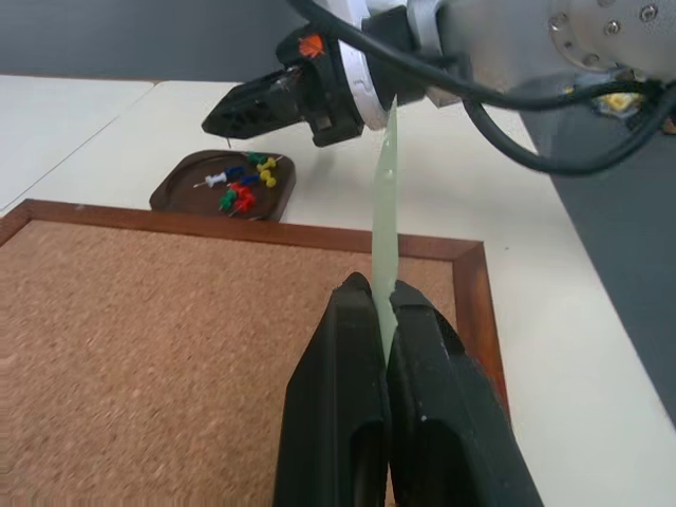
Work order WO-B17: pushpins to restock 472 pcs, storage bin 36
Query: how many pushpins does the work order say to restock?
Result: The work order says to restock 472 pcs.
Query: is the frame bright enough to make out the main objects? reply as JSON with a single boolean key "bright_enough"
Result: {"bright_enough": true}
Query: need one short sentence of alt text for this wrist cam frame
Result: A dark gripper reaches over a framed board on a white table, with another robot arm above a small dish of pins.
Query: camera to the tray at (185, 195) distance pls
Round it. Don't use digits.
Result: twenty-eight centimetres
Query: which one is more distant the spot at pixel (671, 111) or the spot at pixel (575, 226)
Result: the spot at pixel (575, 226)
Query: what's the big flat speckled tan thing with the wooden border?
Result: a cork board
Query: How far back from the spot at pixel (519, 71) is the spot at pixel (561, 339) along the optical axis? Round it. Don't use digits.
Result: three centimetres
